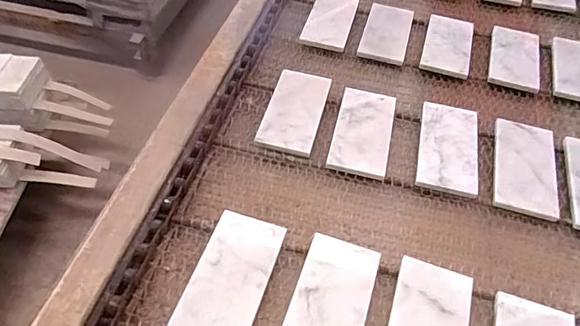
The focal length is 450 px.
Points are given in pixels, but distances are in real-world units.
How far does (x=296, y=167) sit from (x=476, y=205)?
0.24 meters

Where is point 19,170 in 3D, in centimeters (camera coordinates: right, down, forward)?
(-73.3, 2.1, 122.7)

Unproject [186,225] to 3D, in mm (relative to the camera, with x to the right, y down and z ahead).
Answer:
(-122, 74, 535)

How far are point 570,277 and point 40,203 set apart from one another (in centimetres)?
146.1

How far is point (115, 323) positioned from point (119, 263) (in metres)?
0.07

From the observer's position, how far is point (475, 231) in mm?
567

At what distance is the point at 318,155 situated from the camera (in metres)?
0.62

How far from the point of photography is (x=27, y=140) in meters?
1.27

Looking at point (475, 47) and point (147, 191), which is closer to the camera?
point (147, 191)

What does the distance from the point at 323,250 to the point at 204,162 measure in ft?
0.67

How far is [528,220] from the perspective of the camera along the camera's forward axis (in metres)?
0.58

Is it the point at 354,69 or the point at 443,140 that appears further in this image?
the point at 354,69

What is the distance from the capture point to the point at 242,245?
20.02 inches

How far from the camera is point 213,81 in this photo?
2.293 ft

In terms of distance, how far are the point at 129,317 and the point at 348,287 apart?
0.749ft

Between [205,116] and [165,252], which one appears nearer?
[165,252]

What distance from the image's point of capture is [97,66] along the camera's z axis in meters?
2.00

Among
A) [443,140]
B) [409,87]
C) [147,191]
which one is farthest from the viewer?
[409,87]

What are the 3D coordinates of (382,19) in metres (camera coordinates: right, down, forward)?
(0.172, -0.266, 0.833)

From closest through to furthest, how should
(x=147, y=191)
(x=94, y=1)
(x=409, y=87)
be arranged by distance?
(x=147, y=191) → (x=409, y=87) → (x=94, y=1)

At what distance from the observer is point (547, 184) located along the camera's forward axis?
60.1 cm

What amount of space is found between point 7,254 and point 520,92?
4.736 ft

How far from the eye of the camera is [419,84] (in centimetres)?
73.7
